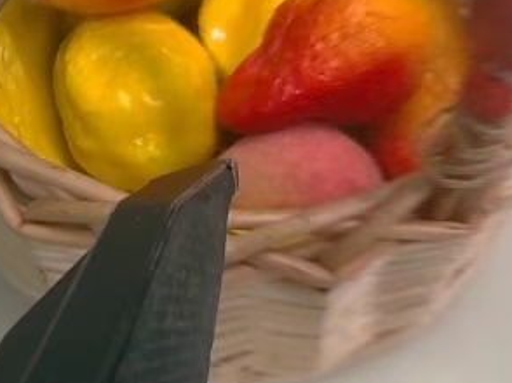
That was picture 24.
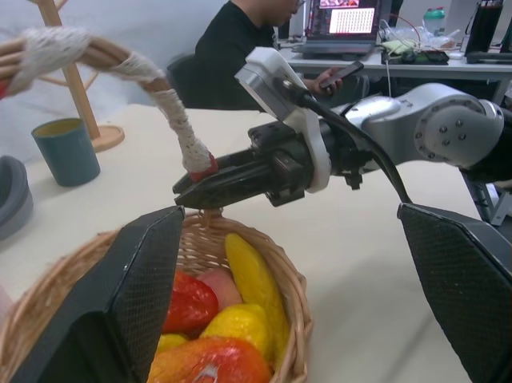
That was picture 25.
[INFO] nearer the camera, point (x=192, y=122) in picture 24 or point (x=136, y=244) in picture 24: point (x=136, y=244) in picture 24
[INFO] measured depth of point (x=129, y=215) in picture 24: 8 centimetres
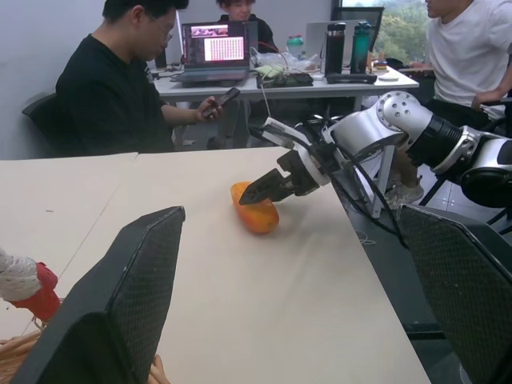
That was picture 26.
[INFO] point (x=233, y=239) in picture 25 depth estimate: 28 centimetres
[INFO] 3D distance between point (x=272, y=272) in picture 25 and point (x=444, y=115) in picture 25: 18 centimetres
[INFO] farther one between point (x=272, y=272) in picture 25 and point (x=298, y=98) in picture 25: point (x=272, y=272) in picture 25
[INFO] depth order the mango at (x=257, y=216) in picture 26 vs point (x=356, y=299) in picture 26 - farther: the mango at (x=257, y=216) in picture 26
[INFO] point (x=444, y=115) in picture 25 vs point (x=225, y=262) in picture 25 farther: point (x=225, y=262) in picture 25
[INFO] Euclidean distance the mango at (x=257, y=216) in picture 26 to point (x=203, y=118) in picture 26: 76 centimetres
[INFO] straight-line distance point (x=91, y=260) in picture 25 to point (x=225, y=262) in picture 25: 12 centimetres
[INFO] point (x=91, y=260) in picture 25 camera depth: 27 centimetres
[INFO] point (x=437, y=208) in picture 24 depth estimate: 15 centimetres
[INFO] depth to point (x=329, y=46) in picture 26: 124 centimetres
